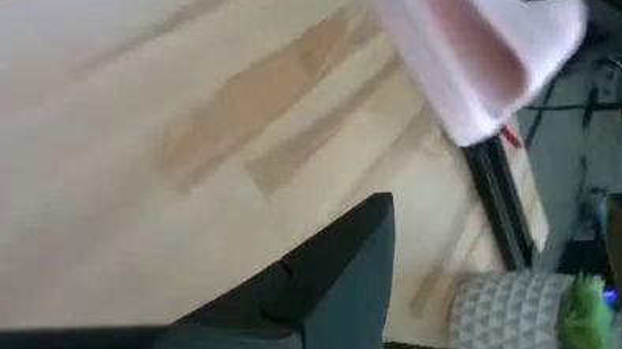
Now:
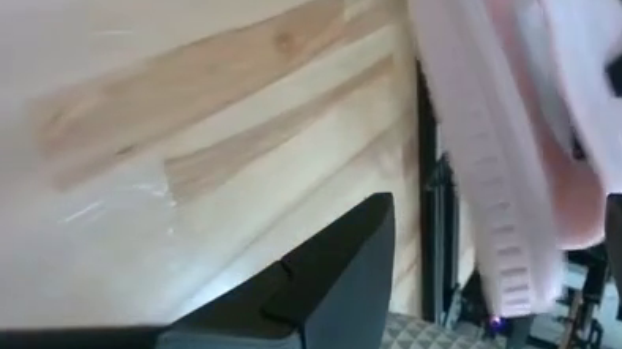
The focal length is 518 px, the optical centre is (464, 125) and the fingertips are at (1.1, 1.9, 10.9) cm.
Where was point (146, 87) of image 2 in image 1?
[217, 111]
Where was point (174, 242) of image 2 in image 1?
[270, 221]
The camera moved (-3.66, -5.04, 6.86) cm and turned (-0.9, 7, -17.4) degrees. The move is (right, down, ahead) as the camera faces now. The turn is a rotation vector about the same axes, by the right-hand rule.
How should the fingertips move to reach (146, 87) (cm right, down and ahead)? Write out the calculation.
Same point in image 1: (217, 111)
Lens distortion: small
With the camera's turn undone = (217, 111) rotated by (0.9, -7, 17.4) degrees = (153, 13)
Parallax in y = 13 - 87 = -74 px
Pixels from centre = 13 - 125 = -112 px
Depth = (focal length * move down - pixels from centre * move ahead) / parallax = (518 * (-5.04) - (-112) * 6.86) / (-74) = (-2610.72 - (-768.32)) / (-74) = -1842.4 / (-74) = 24.9 cm
Right of the camera ≈ -15.5 cm
Down from the camera ≈ -1.8 cm
From the fingertips = (right, down, depth) - fingertips = (-15.5, -1.8, 24.9) - (1.1, 1.9, 10.9) = (-16.6, -3.7, 14.0) cm
If I closed now, would that point be between the fingertips? no
